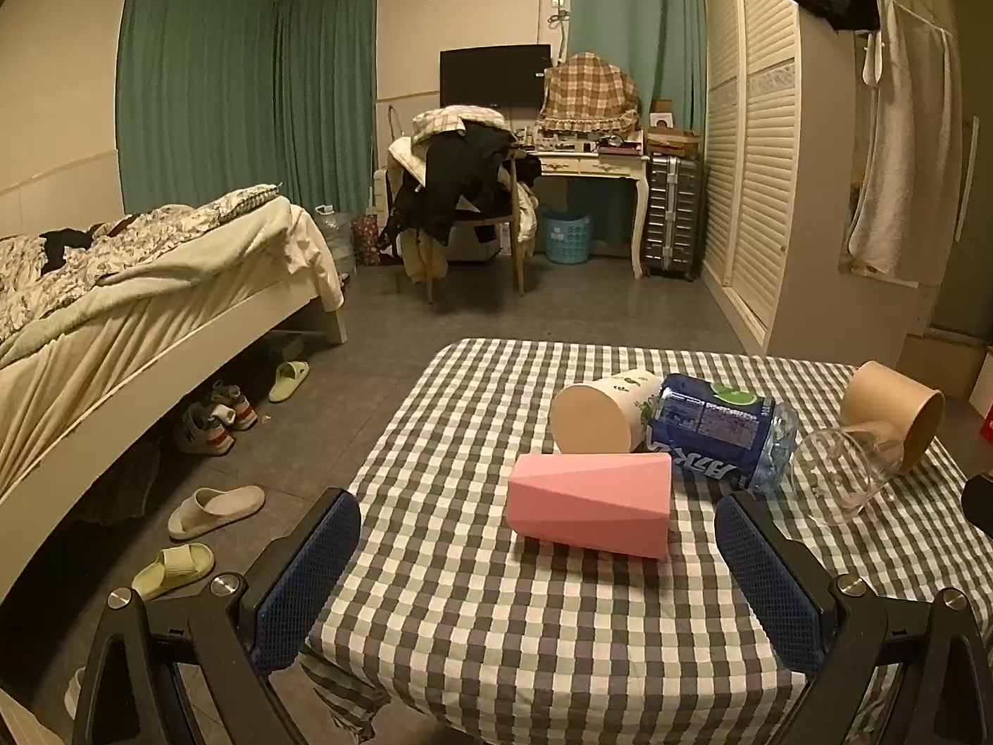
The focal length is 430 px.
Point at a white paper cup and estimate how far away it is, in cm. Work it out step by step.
Pixel: (598, 413)
Edge pixels: (549, 412), (641, 409)
Apparent size = √((641 - 549)² + (412 - 409)²) = 92 px
Real size ≈ 7.1 cm
Depth = focal length × real size / apparent size = 430 × 7.1 / 92 = 33.2 cm
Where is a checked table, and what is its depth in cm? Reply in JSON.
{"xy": [553, 649], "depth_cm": 19.4}
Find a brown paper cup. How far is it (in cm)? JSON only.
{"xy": [894, 413], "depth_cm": 27.9}
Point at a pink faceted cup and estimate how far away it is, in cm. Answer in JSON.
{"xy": [588, 505], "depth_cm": 23.4}
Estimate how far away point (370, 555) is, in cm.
24.9
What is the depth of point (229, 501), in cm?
84.7
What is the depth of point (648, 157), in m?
2.106
